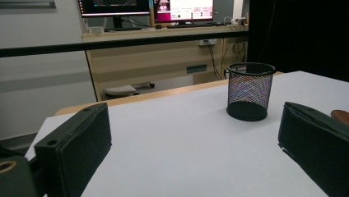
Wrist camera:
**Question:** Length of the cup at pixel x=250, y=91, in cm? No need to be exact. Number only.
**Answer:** 13

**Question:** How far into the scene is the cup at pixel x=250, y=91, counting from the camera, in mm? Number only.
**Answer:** 328

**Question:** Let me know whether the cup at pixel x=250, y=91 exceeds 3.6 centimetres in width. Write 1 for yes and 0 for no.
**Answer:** 1

